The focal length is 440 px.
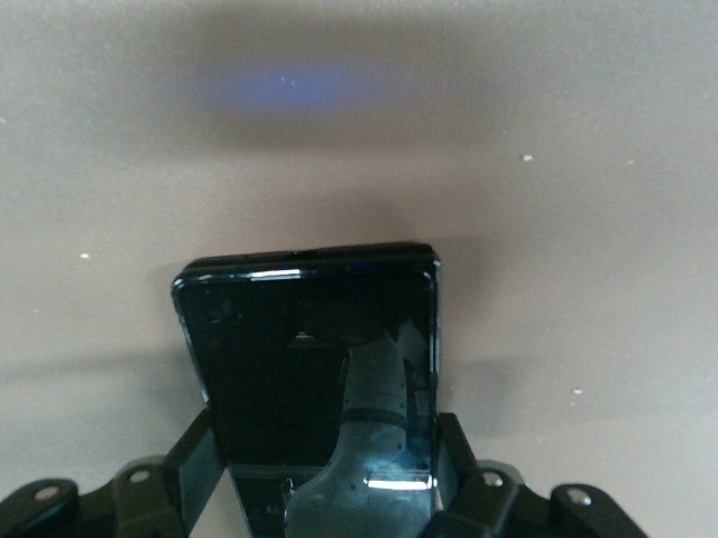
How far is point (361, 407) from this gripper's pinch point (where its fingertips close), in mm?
40

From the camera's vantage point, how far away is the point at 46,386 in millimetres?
138

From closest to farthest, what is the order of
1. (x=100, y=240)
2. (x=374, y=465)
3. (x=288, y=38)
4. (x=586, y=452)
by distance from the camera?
1. (x=288, y=38)
2. (x=100, y=240)
3. (x=374, y=465)
4. (x=586, y=452)

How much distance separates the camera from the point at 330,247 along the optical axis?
118 millimetres

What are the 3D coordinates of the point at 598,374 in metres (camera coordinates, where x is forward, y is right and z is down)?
(0.144, 0.079, 0.035)

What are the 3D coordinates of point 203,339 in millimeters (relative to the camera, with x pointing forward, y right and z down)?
(122, -44, 19)

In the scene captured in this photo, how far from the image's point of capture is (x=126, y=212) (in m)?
0.111

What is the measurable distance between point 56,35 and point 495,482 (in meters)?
0.143

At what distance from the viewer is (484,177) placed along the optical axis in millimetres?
110

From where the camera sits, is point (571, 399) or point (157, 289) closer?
point (157, 289)

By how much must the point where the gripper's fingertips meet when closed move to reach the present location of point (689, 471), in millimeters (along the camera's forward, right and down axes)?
(6, 140, 19)

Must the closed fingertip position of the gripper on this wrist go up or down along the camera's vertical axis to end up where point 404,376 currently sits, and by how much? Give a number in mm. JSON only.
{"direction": "up", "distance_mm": 29}

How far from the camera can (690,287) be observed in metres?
0.128

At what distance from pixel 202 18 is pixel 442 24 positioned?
51 mm

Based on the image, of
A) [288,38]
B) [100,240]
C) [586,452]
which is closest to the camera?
[288,38]

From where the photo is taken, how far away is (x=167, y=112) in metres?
0.100

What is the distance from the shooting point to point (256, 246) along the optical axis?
11.7 centimetres

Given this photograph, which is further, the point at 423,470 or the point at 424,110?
the point at 423,470

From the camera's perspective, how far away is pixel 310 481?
5.61 inches

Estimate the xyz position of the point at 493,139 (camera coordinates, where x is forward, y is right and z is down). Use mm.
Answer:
(106, 32, -32)

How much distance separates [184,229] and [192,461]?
0.214 ft

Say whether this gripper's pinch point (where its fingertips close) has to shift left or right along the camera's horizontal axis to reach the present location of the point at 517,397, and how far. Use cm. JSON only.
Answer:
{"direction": "right", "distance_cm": 6.4}

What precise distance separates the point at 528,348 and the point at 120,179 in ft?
0.413

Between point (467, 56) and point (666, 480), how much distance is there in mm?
181

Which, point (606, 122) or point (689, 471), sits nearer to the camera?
point (606, 122)

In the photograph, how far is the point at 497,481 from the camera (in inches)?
4.24

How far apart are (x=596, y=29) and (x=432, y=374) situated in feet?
0.310
